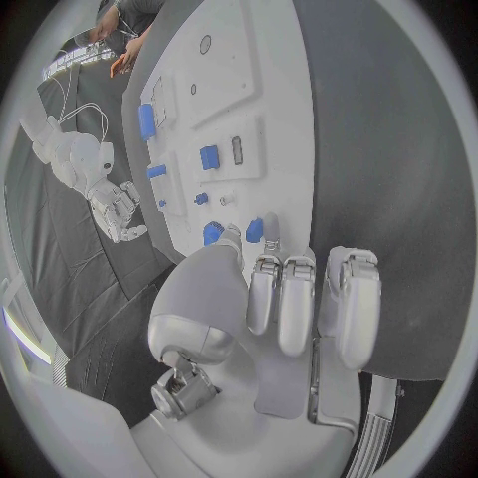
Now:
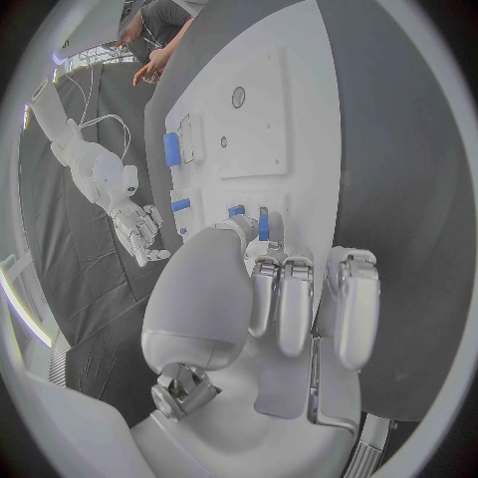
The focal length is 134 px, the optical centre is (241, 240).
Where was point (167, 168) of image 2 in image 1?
[144, 144]
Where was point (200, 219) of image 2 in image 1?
[177, 183]
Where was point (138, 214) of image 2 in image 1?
[115, 193]
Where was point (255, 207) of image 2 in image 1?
[227, 141]
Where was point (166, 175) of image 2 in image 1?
[144, 152]
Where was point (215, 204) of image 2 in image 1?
[190, 159]
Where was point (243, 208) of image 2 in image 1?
[216, 148]
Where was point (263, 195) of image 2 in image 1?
[234, 125]
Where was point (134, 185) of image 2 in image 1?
[110, 161]
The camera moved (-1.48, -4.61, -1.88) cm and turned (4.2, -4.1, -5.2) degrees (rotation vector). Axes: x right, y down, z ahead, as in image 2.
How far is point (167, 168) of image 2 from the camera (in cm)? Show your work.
Same point in image 1: (144, 144)
Lens distortion: too large to triangulate
Depth ~ 35.2 cm
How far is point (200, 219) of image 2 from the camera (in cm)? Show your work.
Same point in image 1: (177, 183)
Lens distortion: too large to triangulate
Depth ~ 26.1 cm
